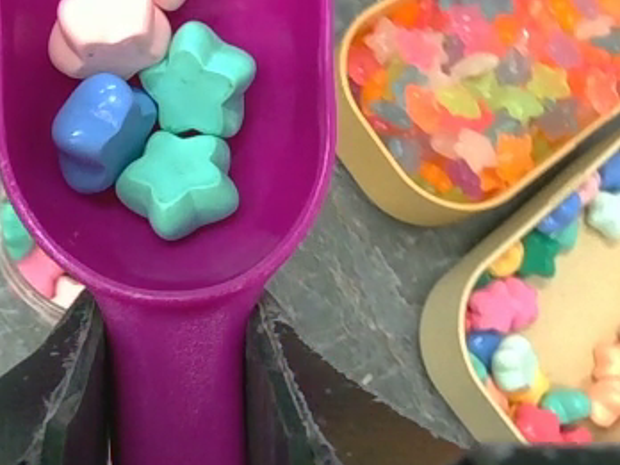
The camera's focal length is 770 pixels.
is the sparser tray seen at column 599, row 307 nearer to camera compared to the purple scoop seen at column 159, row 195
Nope.
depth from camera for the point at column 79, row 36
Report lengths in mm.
132 millimetres.
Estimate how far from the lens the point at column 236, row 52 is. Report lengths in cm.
14.7 centimetres.
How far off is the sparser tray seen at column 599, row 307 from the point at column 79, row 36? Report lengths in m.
0.324 metres.
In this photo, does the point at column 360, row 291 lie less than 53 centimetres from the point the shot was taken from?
Yep.
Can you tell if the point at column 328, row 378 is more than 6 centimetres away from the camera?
Yep.
